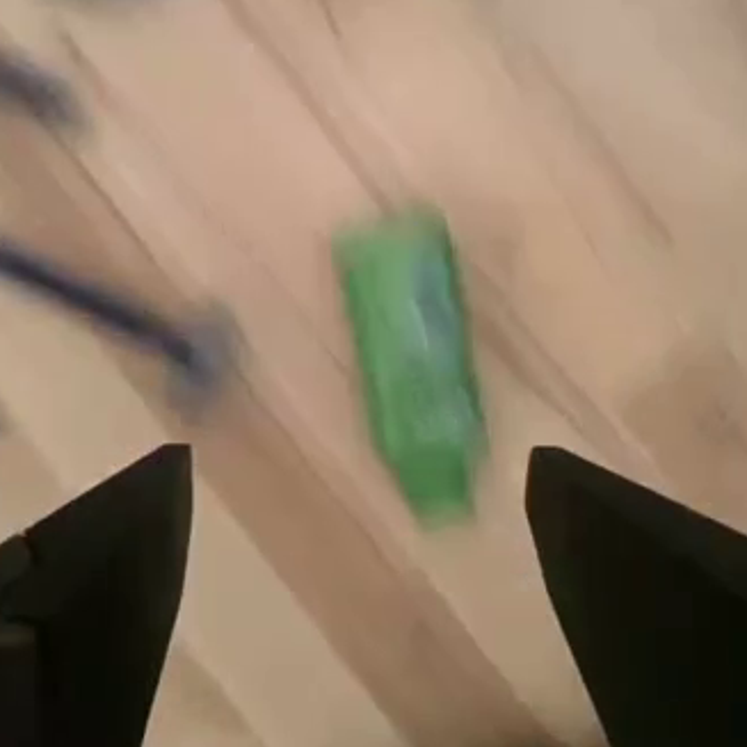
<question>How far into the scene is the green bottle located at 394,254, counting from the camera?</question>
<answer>252 millimetres</answer>
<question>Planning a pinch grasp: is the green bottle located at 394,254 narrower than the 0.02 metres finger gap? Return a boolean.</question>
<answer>false</answer>
